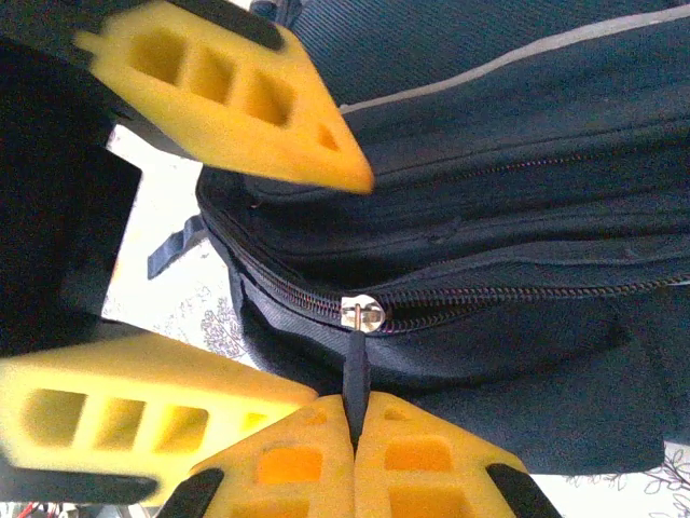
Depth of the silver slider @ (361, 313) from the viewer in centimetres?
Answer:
Around 11.2 centimetres.
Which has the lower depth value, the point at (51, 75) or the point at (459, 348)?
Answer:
The point at (51, 75).
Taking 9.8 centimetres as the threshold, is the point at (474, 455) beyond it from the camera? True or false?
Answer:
False.
